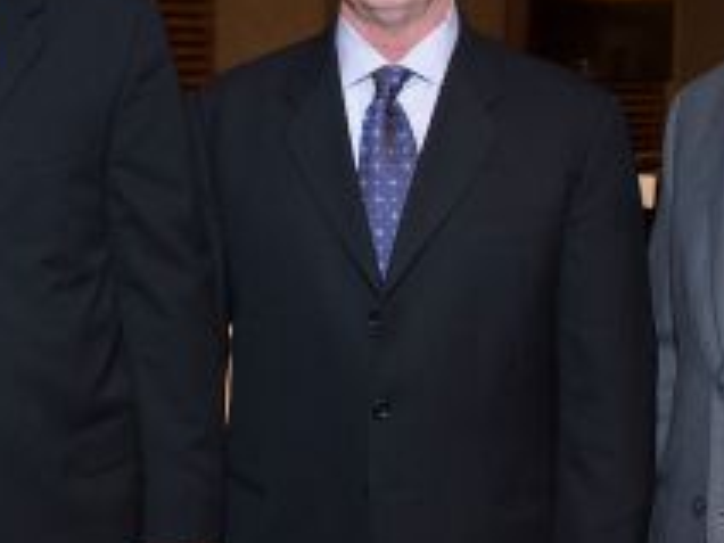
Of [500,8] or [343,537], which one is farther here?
[500,8]

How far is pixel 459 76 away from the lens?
218 centimetres

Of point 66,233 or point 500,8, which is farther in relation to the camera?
point 500,8

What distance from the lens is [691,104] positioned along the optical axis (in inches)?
92.5

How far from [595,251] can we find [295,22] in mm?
10263

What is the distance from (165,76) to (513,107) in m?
0.50

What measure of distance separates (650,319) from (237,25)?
9.98m

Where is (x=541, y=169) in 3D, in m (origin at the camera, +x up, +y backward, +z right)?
(0.14, -2.13, 0.25)

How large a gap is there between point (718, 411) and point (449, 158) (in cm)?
50

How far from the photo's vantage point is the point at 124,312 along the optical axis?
2118 millimetres

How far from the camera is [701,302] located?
6.97ft

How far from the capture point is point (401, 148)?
7.16ft

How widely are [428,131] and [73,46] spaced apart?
520 millimetres

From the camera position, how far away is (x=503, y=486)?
2143mm

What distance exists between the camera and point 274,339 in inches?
85.3

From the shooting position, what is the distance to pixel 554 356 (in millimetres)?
2184

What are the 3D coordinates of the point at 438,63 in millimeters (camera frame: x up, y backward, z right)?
(305, -2211, 109)

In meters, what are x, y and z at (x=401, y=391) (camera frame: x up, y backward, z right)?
(-0.17, -2.10, 0.05)

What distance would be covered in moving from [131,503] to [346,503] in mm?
311

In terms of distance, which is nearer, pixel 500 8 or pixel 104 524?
pixel 104 524

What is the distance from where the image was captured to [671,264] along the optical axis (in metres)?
2.28
